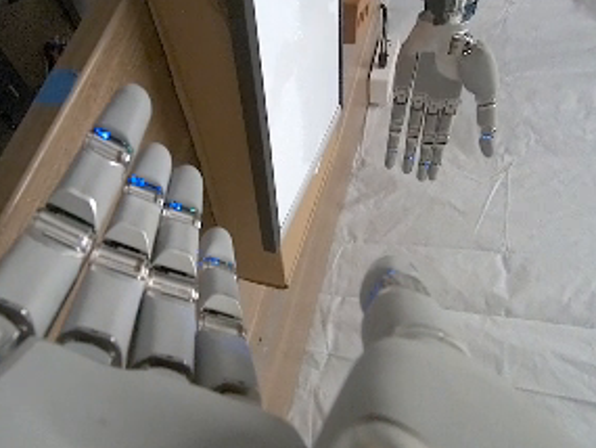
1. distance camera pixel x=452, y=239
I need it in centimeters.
96 cm
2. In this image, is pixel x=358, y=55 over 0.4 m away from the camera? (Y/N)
Y
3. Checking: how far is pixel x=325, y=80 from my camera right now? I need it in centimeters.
44 cm
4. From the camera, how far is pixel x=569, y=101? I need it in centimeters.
105 cm
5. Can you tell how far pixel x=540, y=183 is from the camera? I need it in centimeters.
98 cm
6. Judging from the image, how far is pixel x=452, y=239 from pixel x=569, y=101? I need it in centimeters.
37 cm
